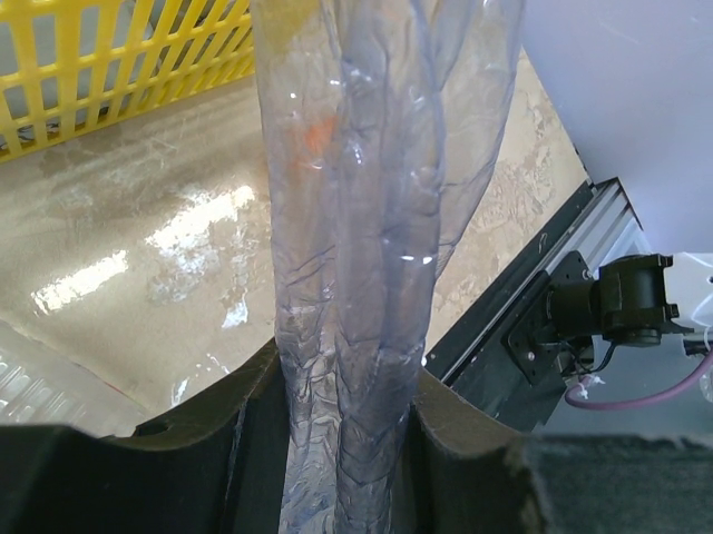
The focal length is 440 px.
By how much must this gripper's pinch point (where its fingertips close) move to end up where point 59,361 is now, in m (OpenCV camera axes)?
(-0.144, 0.021, 0.067)

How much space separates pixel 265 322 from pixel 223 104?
7.18 inches

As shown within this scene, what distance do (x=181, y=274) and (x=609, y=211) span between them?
62.2 cm

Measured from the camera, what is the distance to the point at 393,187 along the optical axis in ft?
0.239

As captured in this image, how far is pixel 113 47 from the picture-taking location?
200 millimetres

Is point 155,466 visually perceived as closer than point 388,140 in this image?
Yes

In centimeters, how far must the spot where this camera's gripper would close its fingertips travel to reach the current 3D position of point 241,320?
20.4

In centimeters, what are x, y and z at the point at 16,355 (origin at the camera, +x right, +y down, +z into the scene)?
(-16.2, 4.0, 20.0)

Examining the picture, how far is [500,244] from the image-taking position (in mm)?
515

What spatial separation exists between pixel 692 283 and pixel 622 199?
345mm

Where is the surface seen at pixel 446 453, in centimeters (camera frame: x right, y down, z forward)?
(1.0, 2.3, 5.5)

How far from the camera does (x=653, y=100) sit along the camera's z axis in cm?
59.2

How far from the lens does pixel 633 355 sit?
619 millimetres

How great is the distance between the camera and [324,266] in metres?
0.087

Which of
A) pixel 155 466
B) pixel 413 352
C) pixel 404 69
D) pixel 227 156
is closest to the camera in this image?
pixel 155 466

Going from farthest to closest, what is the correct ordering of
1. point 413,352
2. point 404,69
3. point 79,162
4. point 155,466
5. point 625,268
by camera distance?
1. point 625,268
2. point 79,162
3. point 413,352
4. point 404,69
5. point 155,466

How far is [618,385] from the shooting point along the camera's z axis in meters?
0.586

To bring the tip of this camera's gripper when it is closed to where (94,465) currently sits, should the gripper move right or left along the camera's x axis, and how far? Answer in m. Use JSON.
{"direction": "left", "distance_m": 0.016}

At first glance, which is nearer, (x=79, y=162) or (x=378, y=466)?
(x=378, y=466)

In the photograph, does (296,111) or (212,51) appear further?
(212,51)

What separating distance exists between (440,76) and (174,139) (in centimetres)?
31.4

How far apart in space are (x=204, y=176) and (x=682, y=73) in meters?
0.607

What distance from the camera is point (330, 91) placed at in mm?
70

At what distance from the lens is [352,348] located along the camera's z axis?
0.088m

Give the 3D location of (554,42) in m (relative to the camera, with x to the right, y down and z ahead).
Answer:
(0.281, -0.336, 0.633)

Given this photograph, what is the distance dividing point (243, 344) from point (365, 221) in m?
0.278

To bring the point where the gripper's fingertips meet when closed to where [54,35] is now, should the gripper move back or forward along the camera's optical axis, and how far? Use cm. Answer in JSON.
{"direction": "forward", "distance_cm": 2.0}
